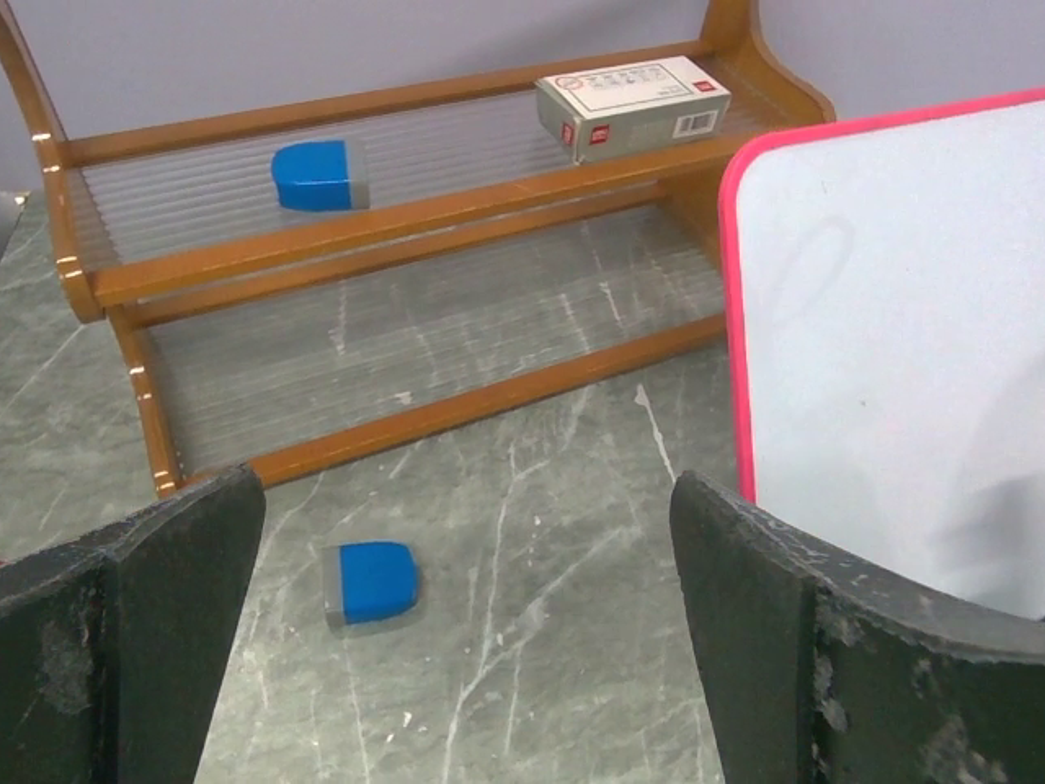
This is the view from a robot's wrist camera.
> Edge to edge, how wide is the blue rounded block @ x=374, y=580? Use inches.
Approximately 2.1 inches.
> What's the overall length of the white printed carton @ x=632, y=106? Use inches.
Approximately 4.8 inches.
